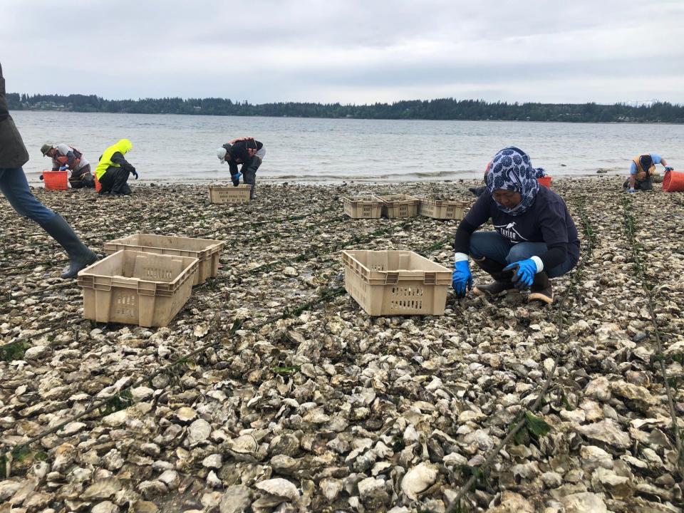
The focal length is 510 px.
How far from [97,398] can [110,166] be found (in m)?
12.7

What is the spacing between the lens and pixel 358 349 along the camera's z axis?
443 centimetres

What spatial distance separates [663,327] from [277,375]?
3.76m

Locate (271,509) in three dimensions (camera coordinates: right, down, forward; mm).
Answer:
(-365, 1303, 2629)

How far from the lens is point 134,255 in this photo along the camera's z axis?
576 cm

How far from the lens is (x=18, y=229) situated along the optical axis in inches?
378

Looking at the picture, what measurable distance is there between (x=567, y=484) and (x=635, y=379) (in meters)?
1.56

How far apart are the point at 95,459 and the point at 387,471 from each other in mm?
1687

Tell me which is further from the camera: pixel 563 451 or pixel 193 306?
pixel 193 306

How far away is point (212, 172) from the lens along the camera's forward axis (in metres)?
26.3

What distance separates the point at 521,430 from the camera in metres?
3.21

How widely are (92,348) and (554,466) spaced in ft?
12.1

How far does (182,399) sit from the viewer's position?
3.62m

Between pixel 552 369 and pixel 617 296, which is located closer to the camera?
pixel 552 369

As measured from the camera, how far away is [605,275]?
22.3 ft

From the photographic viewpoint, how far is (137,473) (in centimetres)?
289

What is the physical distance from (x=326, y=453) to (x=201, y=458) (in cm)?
74

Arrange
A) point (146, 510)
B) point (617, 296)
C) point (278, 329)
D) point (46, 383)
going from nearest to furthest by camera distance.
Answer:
1. point (146, 510)
2. point (46, 383)
3. point (278, 329)
4. point (617, 296)

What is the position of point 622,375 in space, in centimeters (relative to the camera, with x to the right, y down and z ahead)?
(221, 93, 402)

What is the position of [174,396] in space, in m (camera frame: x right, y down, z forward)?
(-1.20, 1.00, 3.65)

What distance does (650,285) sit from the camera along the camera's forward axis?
6.34m

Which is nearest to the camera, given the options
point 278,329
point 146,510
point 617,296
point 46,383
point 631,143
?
point 146,510

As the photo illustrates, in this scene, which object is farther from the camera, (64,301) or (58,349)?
(64,301)
